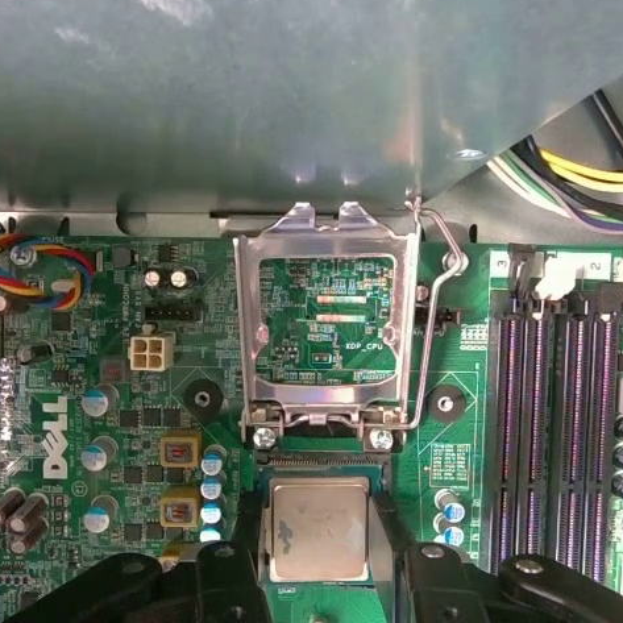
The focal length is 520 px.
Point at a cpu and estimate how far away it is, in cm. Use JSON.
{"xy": [315, 524], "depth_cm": 15.5}
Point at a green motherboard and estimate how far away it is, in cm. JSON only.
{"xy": [132, 427], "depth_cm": 16.1}
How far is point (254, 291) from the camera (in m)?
0.140
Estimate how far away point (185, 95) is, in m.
0.065
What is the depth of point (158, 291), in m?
0.157
